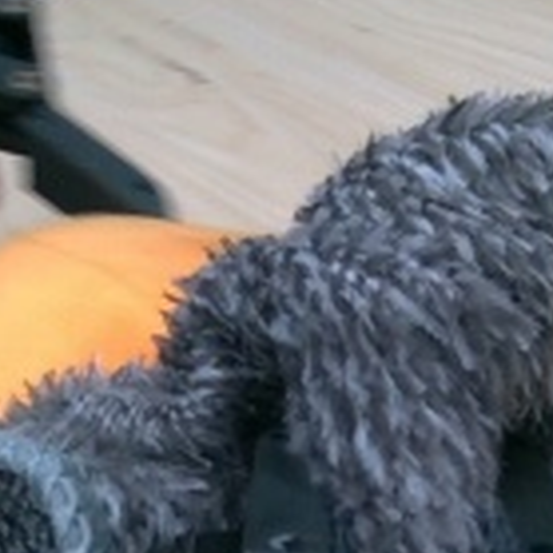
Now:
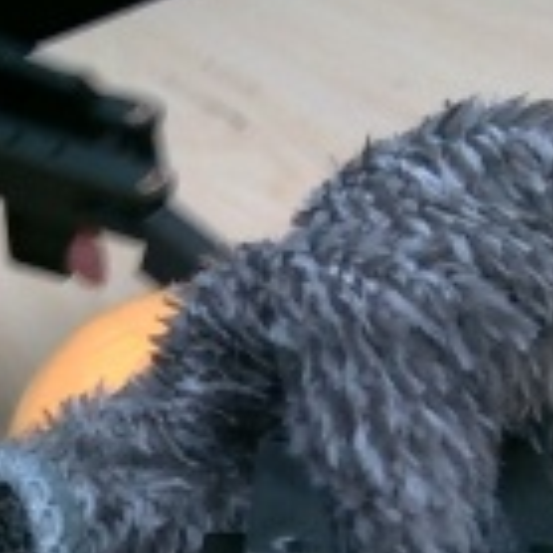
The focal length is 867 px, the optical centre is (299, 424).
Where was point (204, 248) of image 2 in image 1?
[124, 178]
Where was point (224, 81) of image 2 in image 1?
[182, 38]
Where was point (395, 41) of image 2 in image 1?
out of view
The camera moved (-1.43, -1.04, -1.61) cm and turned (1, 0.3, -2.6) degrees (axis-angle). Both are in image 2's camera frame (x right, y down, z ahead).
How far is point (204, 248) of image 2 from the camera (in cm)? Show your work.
Match in image 1: (124, 178)
Lens distortion: small
Without the rotation = (124, 178) rotated by (-1, -0.3, 2.6) degrees = (131, 186)
Disparity in x = 131 - 204 = -73 px
Pixels from centre = 131 - 299 = -168 px
Depth = (focal length · move right - pixels from centre · move ahead) / disparity = (867 · (-1.43) - (-168) · (-1.61)) / (-73) = (-1239.81 - 270.48) / (-73) = -1510.29 / (-73) = 20.7 cm
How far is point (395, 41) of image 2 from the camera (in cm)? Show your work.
Match in image 1: out of view, so can't triangulate
Depth by eye ≈ 47.9 cm
